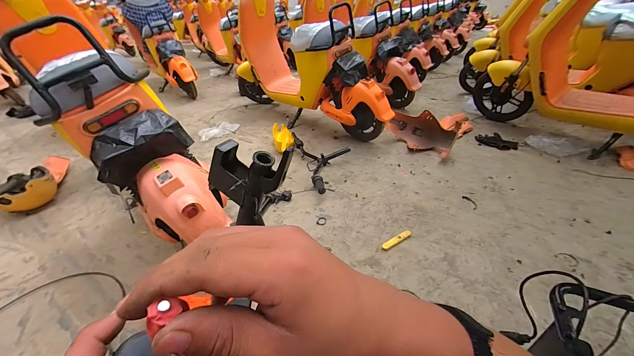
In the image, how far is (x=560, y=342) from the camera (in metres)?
0.353

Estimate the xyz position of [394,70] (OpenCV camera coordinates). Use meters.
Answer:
(0.568, -0.785, 1.960)

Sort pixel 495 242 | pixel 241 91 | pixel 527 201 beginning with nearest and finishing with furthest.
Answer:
pixel 495 242
pixel 527 201
pixel 241 91

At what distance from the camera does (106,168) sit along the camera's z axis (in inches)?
28.23

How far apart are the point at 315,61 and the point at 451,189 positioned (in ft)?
3.312

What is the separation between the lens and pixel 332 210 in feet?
3.989

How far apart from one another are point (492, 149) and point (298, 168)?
110.7 cm

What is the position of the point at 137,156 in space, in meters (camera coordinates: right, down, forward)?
(-0.512, -0.061, 0.763)

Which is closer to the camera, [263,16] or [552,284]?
[552,284]

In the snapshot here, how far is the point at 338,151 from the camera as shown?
1.470 m

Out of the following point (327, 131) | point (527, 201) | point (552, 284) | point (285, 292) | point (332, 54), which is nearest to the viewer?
point (285, 292)

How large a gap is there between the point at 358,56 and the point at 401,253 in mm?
1087

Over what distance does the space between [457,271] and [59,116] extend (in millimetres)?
1265

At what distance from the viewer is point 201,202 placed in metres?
0.759

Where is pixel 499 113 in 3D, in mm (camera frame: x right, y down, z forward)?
(1241, -437, 1821)

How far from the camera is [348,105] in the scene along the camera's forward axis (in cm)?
156.8

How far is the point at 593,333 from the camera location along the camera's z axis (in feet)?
2.466

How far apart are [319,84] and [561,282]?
1439 mm

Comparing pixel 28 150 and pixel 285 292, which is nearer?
pixel 285 292

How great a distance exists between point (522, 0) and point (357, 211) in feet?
6.023

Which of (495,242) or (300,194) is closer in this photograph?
(495,242)

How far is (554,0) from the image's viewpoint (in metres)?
1.590

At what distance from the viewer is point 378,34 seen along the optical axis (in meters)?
1.921
